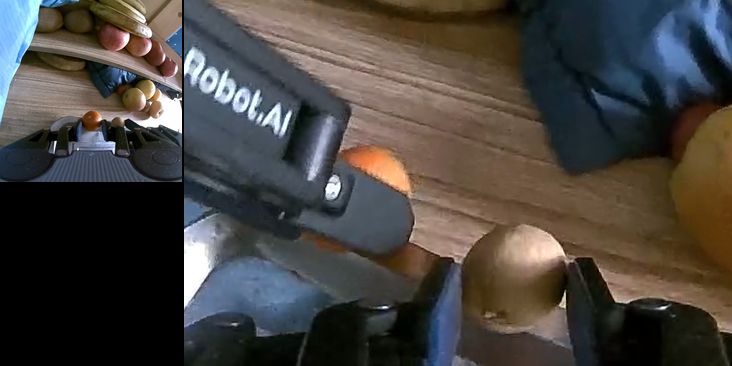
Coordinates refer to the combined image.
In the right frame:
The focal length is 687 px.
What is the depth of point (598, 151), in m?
0.229
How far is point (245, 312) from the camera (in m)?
0.194
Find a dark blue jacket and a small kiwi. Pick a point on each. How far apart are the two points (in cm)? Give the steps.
Dark blue jacket: pixel (643, 50), depth ≈ 22.0 cm
Small kiwi: pixel (513, 275), depth ≈ 13.8 cm
Difference in the image plane ≈ 6.8 cm
Depth difference = 22.0 − 13.8 = 8.2 cm
Total distance = √(difference in the image plane² + depth difference²) = √(6.8² + 8.2²) = 10.7 cm
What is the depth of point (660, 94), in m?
0.224
